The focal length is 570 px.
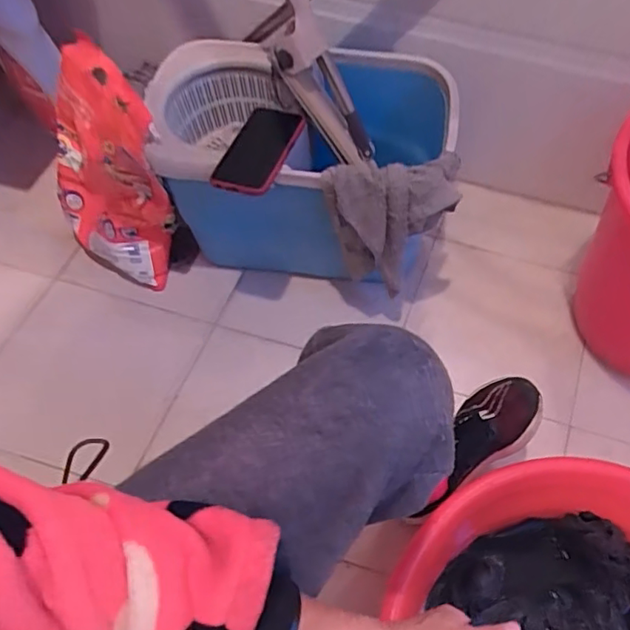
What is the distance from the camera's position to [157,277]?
1.086 m

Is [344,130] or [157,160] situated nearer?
[157,160]

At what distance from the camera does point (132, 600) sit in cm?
30.3

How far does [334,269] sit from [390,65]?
13.04 inches

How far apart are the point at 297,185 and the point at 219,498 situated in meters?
0.581

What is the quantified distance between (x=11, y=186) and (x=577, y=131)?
1056mm

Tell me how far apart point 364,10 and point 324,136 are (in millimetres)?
253

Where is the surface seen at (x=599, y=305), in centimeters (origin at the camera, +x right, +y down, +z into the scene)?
(44.2, -1.4, 83.9)

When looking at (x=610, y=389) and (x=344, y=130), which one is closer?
(x=610, y=389)

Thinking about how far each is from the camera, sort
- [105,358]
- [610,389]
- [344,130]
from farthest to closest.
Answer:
[105,358], [344,130], [610,389]

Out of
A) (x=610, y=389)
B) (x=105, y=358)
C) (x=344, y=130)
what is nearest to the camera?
(x=610, y=389)

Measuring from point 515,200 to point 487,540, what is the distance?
0.684 meters

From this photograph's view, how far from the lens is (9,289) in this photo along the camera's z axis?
1.140 metres

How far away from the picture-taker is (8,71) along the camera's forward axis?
1276 millimetres

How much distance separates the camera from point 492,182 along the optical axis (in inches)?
43.86

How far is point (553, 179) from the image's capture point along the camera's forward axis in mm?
1060

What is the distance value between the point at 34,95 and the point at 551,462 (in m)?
1.190

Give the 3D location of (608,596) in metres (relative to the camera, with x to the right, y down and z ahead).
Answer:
(0.363, 0.348, 0.622)

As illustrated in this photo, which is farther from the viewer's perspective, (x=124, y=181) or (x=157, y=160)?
(x=124, y=181)

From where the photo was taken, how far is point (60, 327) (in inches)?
43.59

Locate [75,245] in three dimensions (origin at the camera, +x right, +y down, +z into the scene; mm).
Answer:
(-426, -115, 1144)

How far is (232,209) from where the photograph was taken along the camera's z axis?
953 mm

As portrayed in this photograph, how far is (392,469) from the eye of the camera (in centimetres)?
36.0
